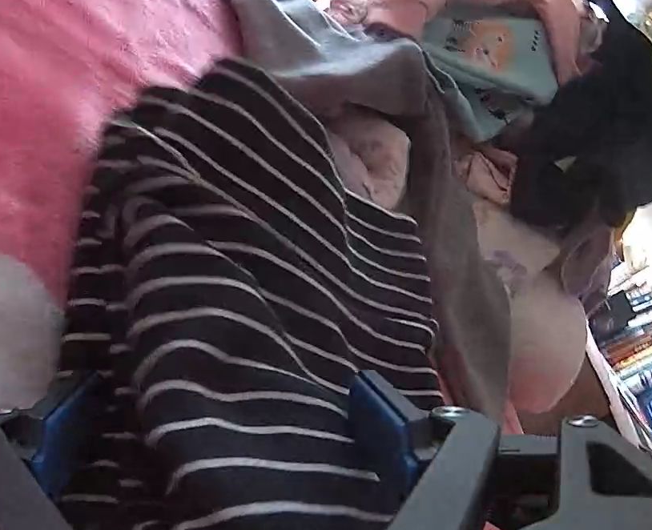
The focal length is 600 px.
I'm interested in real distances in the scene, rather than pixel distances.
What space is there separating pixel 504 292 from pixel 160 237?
1.303ft

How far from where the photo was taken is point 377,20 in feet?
1.577

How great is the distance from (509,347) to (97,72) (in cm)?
38.7

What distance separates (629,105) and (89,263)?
603 millimetres

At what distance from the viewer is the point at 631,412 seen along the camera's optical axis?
1201 millimetres

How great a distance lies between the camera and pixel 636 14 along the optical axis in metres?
1.876

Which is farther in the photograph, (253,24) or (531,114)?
(531,114)

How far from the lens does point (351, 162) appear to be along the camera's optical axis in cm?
41.9

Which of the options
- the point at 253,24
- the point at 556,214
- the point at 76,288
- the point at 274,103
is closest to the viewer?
the point at 76,288

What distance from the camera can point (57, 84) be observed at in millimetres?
195

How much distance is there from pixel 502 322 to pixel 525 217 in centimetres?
12.1

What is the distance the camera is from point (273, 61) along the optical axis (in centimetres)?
40.6

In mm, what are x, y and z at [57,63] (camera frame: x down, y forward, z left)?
(-77, 201, 100)

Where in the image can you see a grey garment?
(332, 50)

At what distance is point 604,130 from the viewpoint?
0.553 m

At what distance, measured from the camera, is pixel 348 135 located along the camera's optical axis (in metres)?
0.435

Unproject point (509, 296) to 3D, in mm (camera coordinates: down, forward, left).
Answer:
(29, 520, -166)

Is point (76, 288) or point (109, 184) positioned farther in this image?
point (109, 184)
